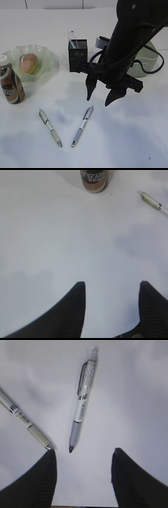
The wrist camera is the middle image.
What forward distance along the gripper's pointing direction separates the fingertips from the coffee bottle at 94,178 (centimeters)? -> 26.2 cm.
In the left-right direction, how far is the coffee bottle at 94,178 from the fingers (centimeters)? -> Left by 3.2 cm.
